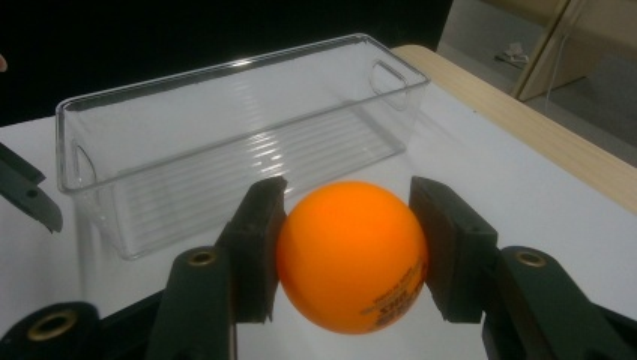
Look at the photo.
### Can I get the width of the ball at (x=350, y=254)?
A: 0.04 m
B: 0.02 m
A

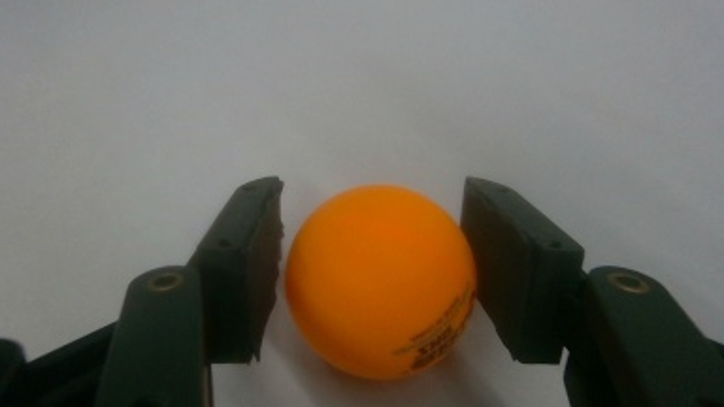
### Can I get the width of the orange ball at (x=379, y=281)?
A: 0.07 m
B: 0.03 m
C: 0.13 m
B

